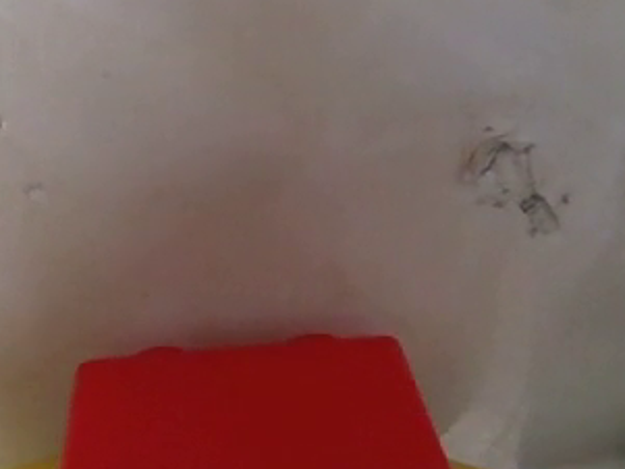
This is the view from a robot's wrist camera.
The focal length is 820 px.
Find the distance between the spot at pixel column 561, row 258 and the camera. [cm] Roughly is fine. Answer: I'd say 9 cm.
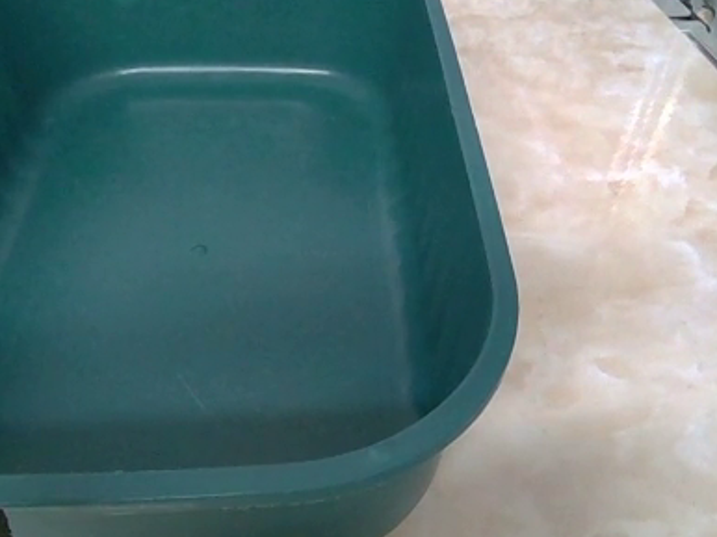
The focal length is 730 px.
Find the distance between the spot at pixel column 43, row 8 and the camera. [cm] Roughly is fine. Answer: I'd say 28 cm.
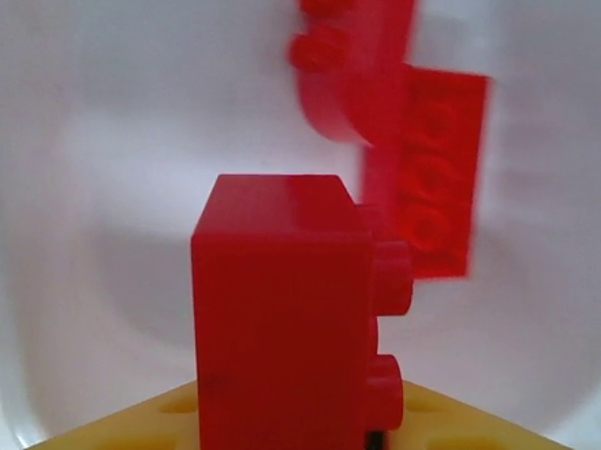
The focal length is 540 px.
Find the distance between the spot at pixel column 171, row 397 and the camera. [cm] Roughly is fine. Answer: I'd say 8 cm.
